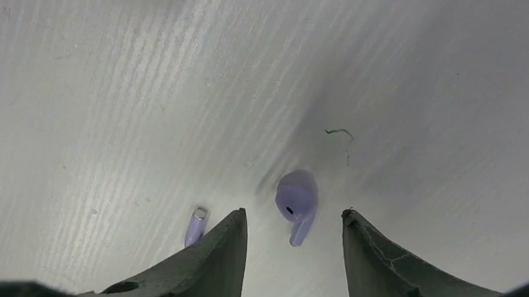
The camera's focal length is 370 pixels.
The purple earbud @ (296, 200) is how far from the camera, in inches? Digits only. 5.8
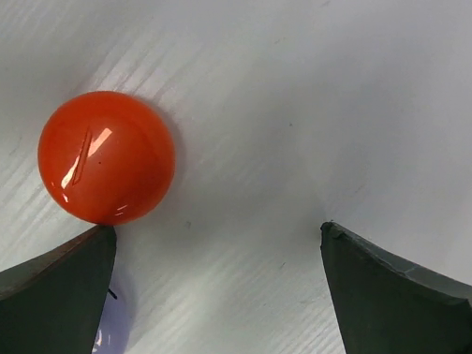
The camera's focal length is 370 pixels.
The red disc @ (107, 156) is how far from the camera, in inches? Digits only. 5.1
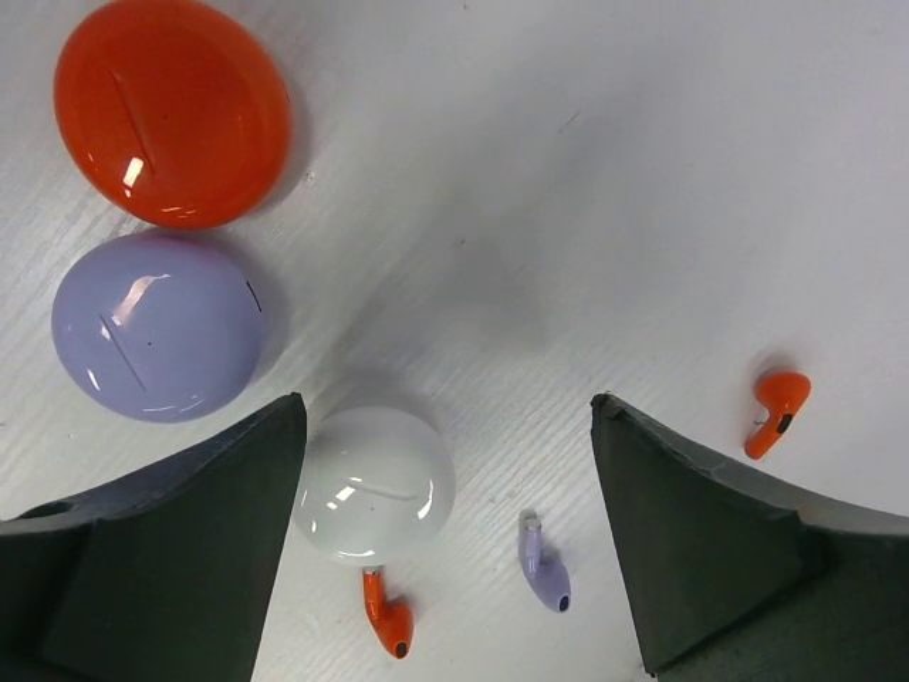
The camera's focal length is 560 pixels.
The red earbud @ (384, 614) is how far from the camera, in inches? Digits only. 7.3
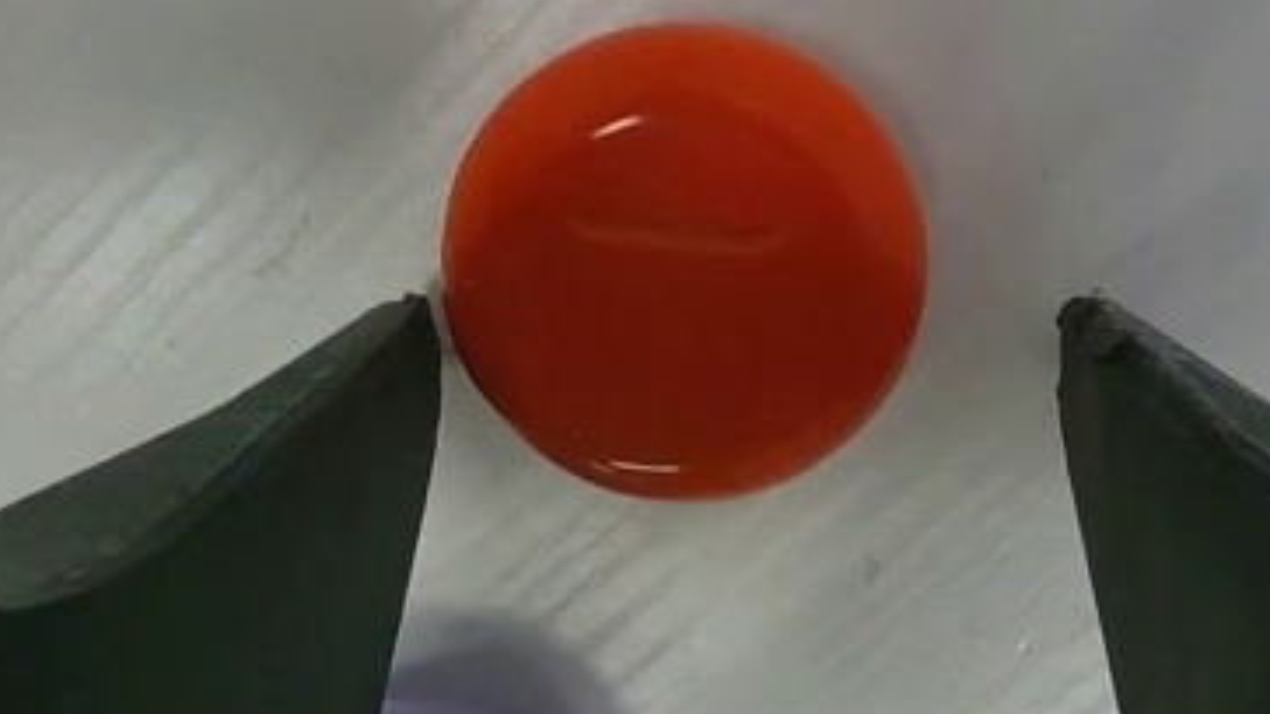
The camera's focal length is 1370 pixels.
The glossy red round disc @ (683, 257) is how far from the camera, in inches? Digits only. 5.3
